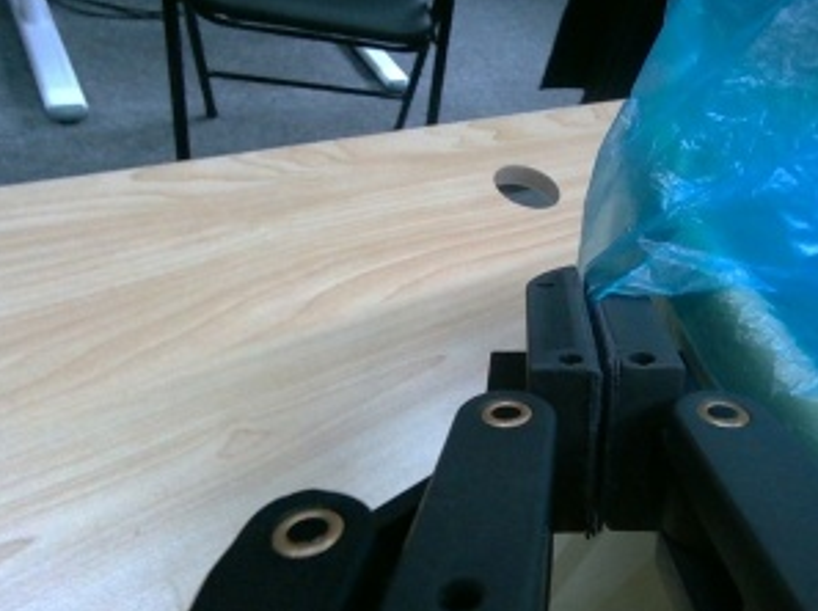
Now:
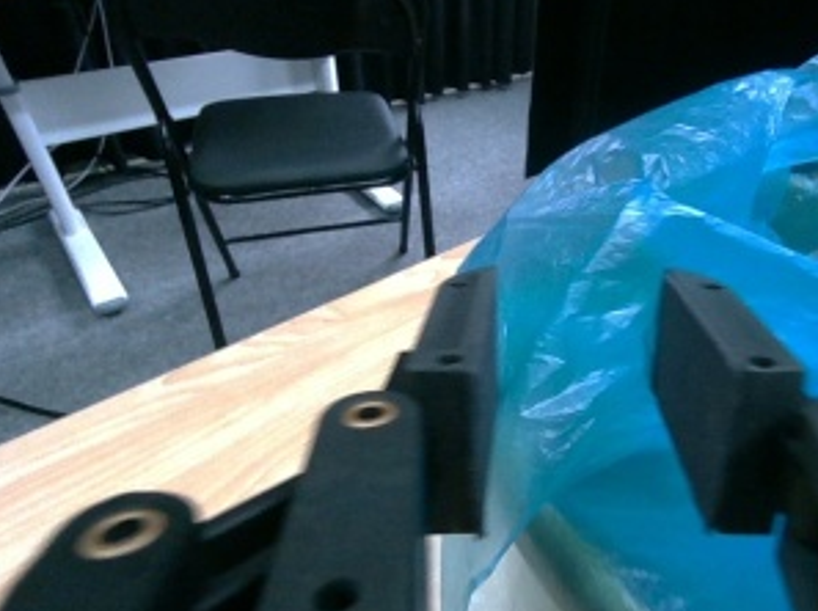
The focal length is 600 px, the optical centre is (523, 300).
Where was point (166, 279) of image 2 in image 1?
[134, 100]
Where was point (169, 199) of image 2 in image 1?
[151, 12]
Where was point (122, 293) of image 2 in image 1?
[82, 101]
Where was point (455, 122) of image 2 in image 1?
[477, 14]
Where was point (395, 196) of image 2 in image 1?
[399, 74]
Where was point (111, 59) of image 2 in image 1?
out of view
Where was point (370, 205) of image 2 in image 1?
[371, 77]
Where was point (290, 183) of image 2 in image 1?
[297, 19]
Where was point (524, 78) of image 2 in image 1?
out of view
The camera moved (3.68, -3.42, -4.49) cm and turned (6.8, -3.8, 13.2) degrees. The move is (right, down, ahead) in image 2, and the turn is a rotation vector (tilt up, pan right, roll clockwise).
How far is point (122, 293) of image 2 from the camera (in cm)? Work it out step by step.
Match in image 1: (82, 101)
Lens distortion: small
Corrected for the turn = (82, 101) rotated by (-6.8, 3.8, -13.2) degrees = (126, 277)
Parallax in y = 277 - 293 = -16 px
Pixels from centre = 277 - 300 = -23 px
Depth = (focal length * move down - pixels from centre * move ahead) / parallax = (600 * (-3.42) - (-23) * (-4.49)) / (-16) = (-2052 - 103.27) / (-16) = -2155.27 / (-16) = 134.7 cm
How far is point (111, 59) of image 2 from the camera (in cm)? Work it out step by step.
Match in image 1: out of view, so can't triangulate
Depth by eye ≈ 162.4 cm
